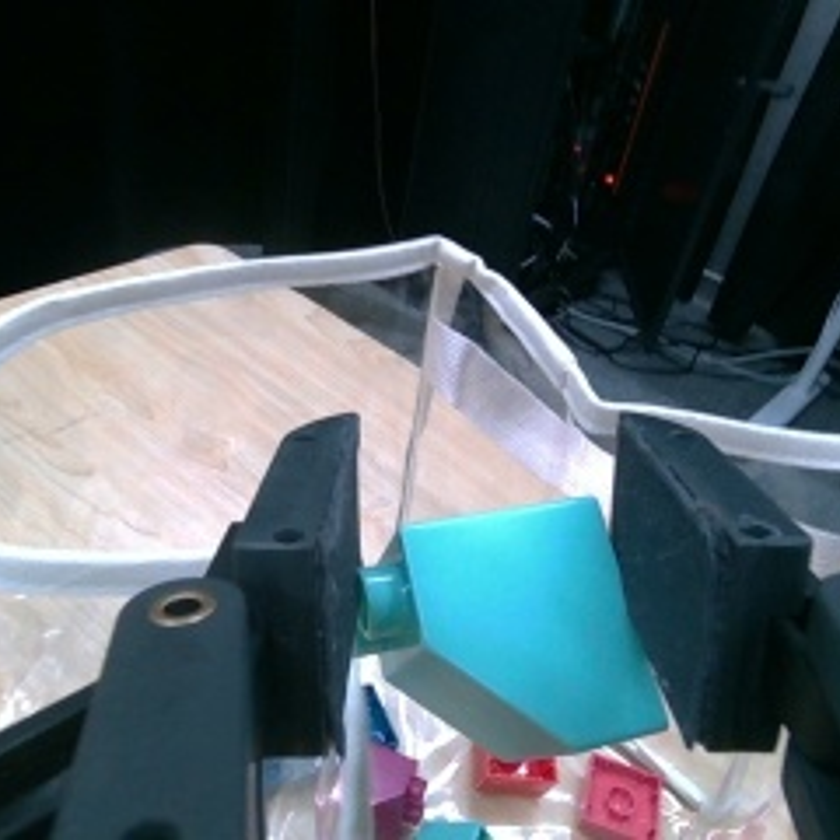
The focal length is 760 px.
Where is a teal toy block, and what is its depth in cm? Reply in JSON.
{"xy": [495, 624], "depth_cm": 9.6}
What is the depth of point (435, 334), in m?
0.288
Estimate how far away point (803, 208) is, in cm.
181.9
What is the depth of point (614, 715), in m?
0.094
